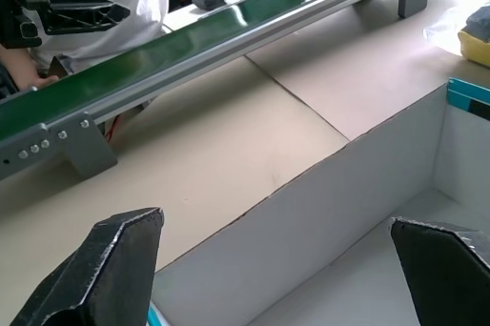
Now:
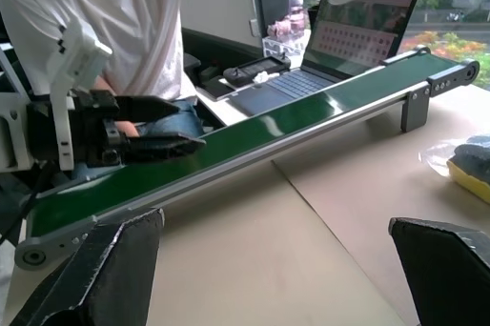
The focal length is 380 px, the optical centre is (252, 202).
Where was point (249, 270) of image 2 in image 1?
[237, 173]
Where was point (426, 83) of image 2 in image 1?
out of view
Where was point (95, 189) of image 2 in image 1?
[44, 96]
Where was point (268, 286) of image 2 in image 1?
[261, 187]
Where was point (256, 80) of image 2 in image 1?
[228, 0]
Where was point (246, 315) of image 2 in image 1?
[238, 219]
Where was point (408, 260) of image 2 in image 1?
on the gripper
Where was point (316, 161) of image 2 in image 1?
[305, 58]
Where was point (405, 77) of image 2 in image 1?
out of view
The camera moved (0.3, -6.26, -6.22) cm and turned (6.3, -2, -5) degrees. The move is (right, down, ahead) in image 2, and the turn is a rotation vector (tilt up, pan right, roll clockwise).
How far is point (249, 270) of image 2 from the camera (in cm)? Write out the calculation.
In image 1: (237, 173)
Lens distortion: small
With the camera's turn undone = (237, 173) rotated by (-6.3, 2, 5) degrees = (251, 214)
Parallax in y = 214 − 270 = -56 px
Pixels from centre = 214 − 202 = 12 px
Depth = (focal length × move down − pixels from centre × move ahead) ÷ parallax = (380 × (-6.26) − 12 × (-6.22)) ÷ (-56) = (-2378.8 − (-74.64)) ÷ (-56) = -2304.16 ÷ (-56) = 41.1 cm
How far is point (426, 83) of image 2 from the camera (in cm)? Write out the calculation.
In image 1: out of view, so can't triangulate
Depth ≈ 54.8 cm
